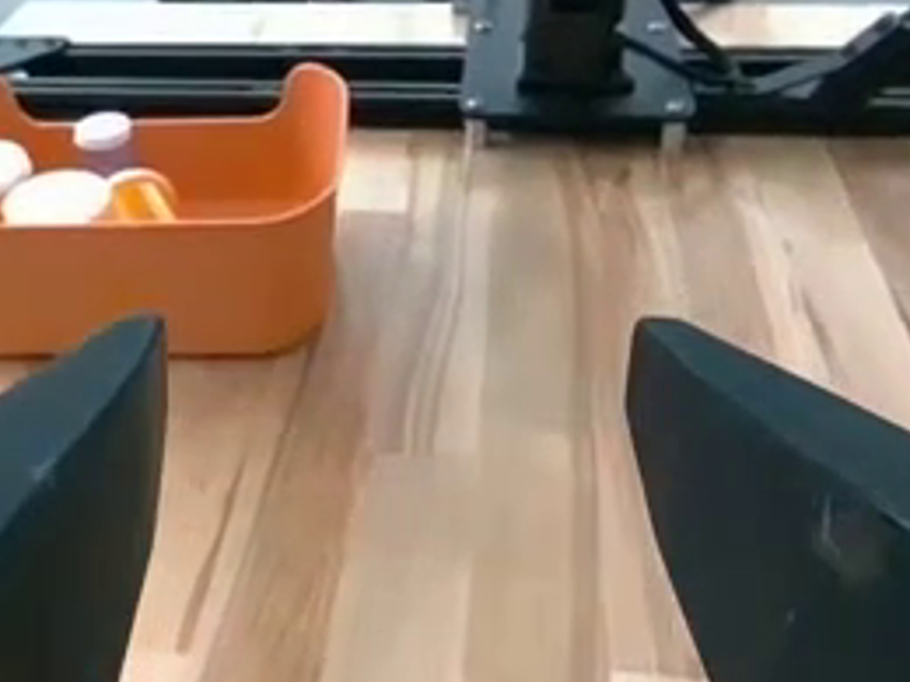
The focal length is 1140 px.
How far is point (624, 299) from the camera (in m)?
0.50
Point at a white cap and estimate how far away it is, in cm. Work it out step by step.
Position in the image: (64, 197)
Opposite edges: (0, 203), (108, 193)
Span in pixels = √((108 − 0)² + (203 − 193)²) = 108 px
Actual span ≈ 4.6 cm
Depth = focal length × actual span / span in pixels = 1140 × 4.6 / 108 = 48.6 cm
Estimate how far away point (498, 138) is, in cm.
62.8
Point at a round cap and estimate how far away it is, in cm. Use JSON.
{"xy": [103, 131], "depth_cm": 53.1}
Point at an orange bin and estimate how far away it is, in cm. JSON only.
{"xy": [15, 288], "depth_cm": 46.1}
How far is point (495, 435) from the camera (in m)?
0.43
